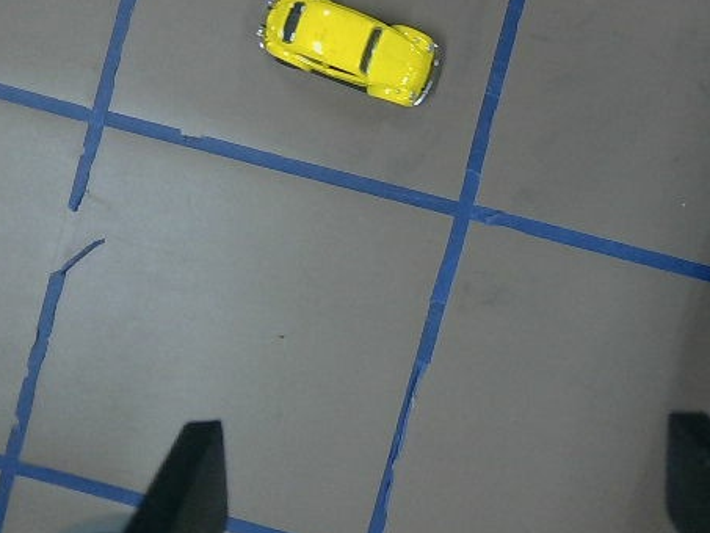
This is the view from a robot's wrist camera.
How far must the end effector move forward until its tips are level with the car, in inches? Number only. Answer: 12.0
For alignment with the car, is a left correction of the hand required? Answer: Yep.
Please report the up or down distance, in the wrist camera image, between the gripper's pointing line and the car. In inches, please. Number only. Use signs: + is up. Answer: +4.2
